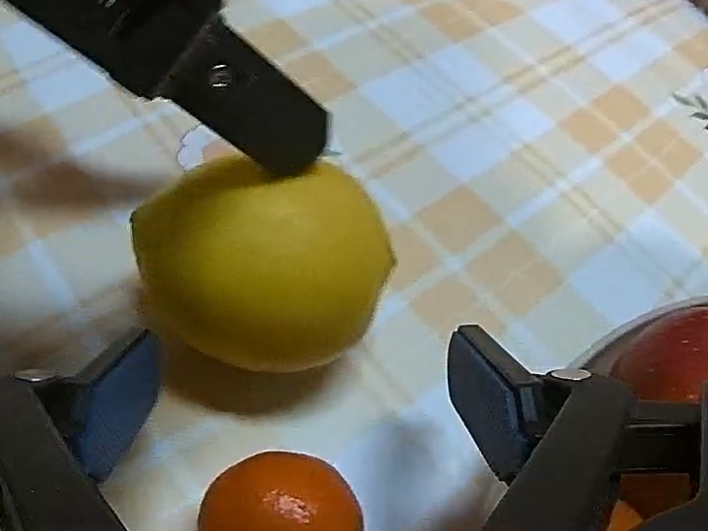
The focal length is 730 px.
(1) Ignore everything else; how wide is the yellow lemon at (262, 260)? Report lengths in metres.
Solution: Something like 0.042 metres.
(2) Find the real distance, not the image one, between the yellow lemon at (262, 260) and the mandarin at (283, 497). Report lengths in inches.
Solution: About 2.0 inches apart.
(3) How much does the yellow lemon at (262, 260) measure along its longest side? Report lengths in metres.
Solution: Estimated 0.060 metres.
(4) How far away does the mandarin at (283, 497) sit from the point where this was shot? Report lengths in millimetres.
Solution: The mandarin at (283, 497) sits about 140 millimetres away.
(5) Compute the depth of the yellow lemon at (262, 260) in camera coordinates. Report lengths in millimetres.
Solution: 142 millimetres.
